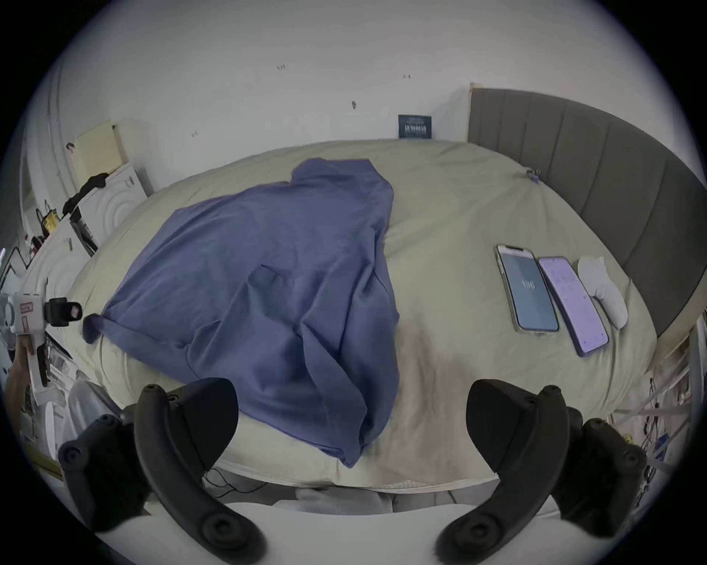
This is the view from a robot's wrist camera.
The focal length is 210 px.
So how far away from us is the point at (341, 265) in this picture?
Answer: 0.247 meters
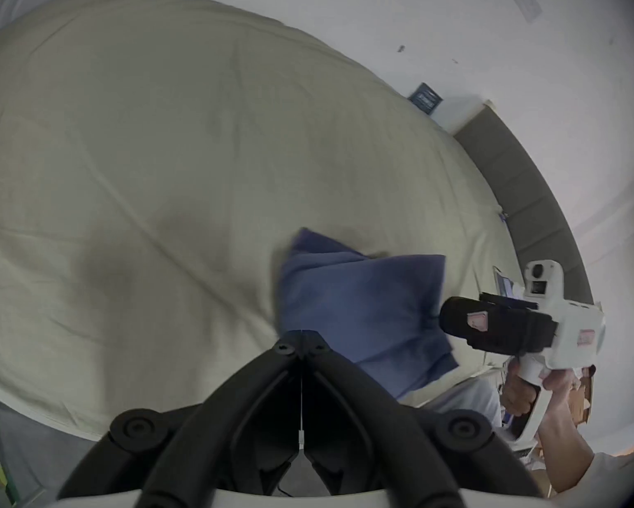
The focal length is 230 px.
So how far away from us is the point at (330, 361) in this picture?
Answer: 0.083 meters
